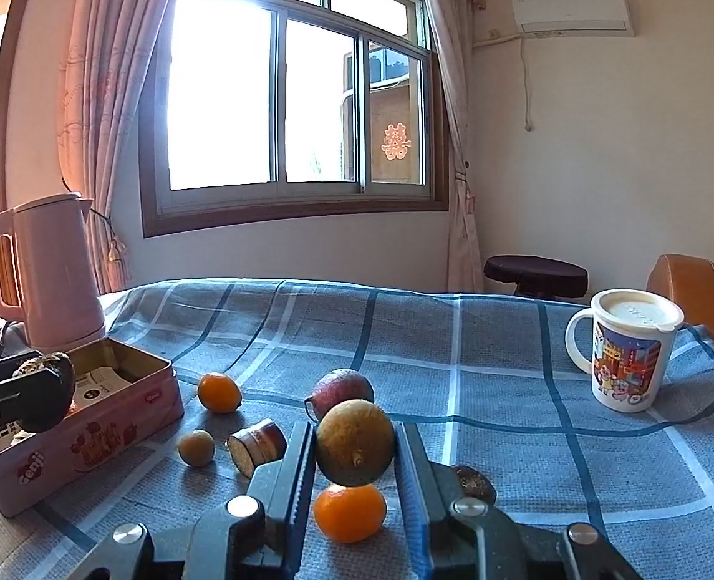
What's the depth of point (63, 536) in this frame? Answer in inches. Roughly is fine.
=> ~6 in
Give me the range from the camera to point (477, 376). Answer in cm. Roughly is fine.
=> ~38 cm
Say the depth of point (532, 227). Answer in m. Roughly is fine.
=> ~2.34 m
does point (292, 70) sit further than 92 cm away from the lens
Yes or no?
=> yes
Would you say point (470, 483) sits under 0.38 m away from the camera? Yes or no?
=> yes
